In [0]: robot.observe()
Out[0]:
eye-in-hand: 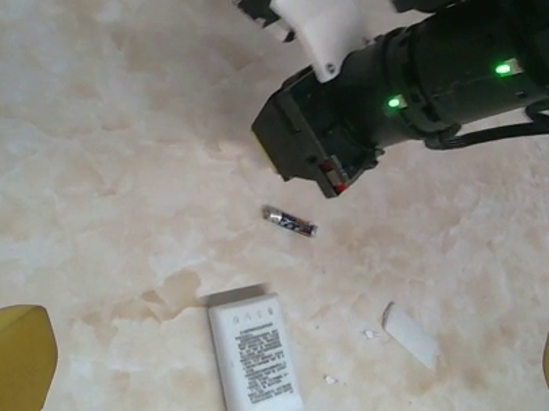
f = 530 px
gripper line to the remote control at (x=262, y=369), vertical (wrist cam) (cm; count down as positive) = +19.9
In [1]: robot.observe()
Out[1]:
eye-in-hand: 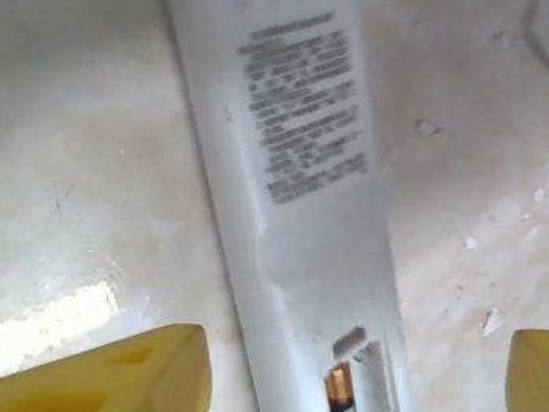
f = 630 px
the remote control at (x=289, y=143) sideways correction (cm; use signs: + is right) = -1.7
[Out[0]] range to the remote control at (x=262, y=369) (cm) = 32.8
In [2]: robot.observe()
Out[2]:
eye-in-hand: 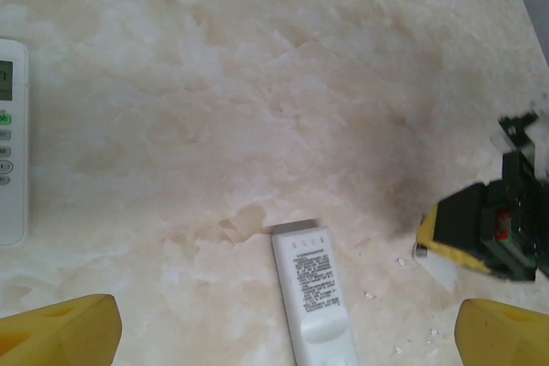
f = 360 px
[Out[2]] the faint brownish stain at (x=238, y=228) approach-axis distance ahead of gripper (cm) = 16.4
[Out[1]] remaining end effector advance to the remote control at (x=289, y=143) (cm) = 6.8
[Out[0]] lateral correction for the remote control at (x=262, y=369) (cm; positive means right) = -2.3
